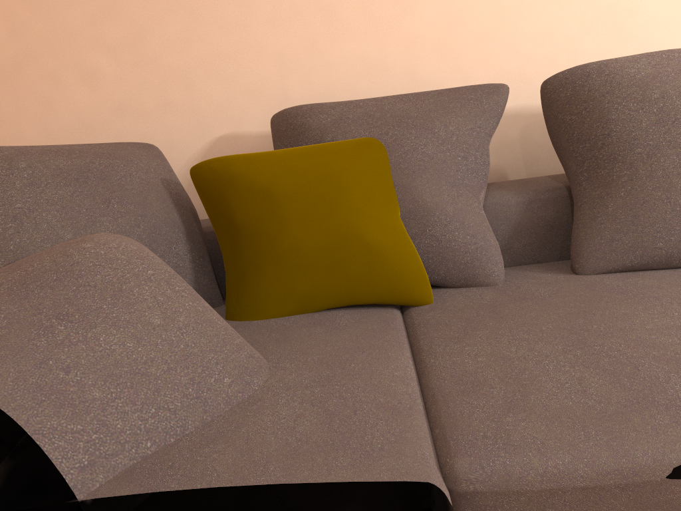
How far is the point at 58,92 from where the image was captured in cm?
215

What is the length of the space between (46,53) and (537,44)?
1.75m

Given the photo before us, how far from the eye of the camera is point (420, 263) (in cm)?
158

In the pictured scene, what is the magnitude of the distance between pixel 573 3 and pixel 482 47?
13.3 inches

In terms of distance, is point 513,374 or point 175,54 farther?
point 175,54

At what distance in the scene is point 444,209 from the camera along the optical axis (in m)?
1.63

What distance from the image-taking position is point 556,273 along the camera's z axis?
5.43 ft

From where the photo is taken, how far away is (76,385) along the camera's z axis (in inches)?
37.1

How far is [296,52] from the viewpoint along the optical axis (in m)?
2.10

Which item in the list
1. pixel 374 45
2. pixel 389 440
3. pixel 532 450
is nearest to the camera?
pixel 532 450

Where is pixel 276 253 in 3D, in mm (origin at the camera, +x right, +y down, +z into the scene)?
(-163, -6, 1515)

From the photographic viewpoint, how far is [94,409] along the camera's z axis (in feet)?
3.08

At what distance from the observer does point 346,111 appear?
1818mm

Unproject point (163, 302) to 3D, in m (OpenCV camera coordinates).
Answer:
(-0.34, 0.09, 1.12)

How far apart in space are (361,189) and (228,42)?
0.90 meters

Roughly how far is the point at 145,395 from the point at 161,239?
680mm

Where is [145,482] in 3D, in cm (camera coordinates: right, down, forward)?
(-30, 34, 89)

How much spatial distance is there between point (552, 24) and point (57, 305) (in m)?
1.84

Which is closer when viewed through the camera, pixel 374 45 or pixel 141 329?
pixel 141 329

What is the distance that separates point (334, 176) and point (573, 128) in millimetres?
696

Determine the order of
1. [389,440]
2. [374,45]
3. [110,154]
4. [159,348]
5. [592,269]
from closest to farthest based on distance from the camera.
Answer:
1. [389,440]
2. [159,348]
3. [592,269]
4. [110,154]
5. [374,45]

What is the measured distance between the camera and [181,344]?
1.08 m

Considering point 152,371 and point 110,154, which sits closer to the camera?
point 152,371
